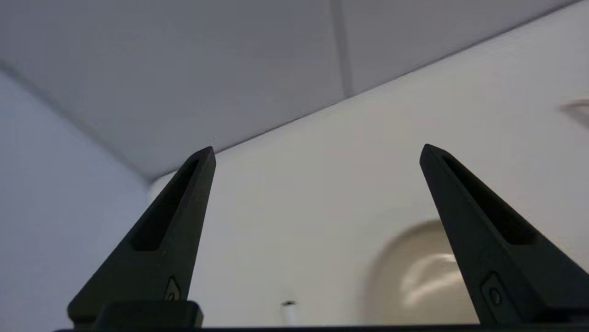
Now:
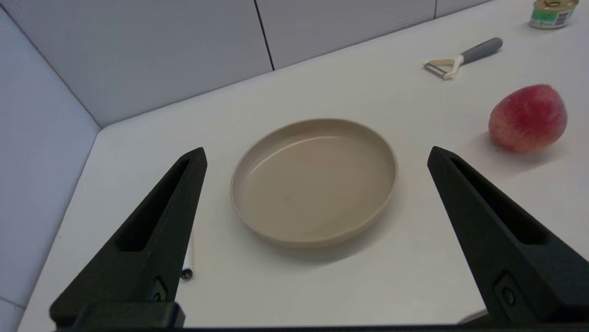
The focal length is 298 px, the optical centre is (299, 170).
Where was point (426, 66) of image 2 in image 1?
[573, 106]
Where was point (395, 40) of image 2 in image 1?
[511, 52]
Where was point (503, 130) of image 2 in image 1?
out of view
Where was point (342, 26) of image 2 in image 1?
[446, 38]
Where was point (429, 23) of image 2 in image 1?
[554, 20]
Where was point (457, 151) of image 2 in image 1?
out of view
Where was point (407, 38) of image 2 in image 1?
[529, 49]
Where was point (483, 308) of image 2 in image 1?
out of view
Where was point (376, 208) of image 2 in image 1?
out of view
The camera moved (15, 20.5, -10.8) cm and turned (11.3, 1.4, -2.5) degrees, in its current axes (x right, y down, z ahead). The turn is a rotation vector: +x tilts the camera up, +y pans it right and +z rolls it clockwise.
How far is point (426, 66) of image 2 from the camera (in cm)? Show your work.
In image 1: (573, 106)
Lens distortion: small
Corrected for the turn = (573, 106) rotated by (-11.3, -1.4, 2.5) degrees = (556, 178)
Disparity in x = 556 - 426 = 130 px
Pixels from centre = 556 - 299 = 257 px
Depth = (focal length * move right - pixels from centre * move ahead) / disparity = (298 * 15 - 257 * (-10.8)) / 130 = (4470 - (-2775.6)) / 130 = 7245.6 / 130 = 55.7 cm
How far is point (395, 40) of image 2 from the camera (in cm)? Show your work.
In image 1: (511, 52)
Lens distortion: small
Corrected for the turn = (511, 52) rotated by (-11.3, -1.4, 2.5) degrees = (493, 126)
Disparity in x = 493 - 395 = 98 px
Pixels from centre = 493 - 299 = 194 px
Depth = (focal length * move right - pixels from centre * move ahead) / disparity = (298 * 15 - 194 * (-10.8)) / 98 = (4470 - (-2095.2)) / 98 = 6565.2 / 98 = 67.0 cm
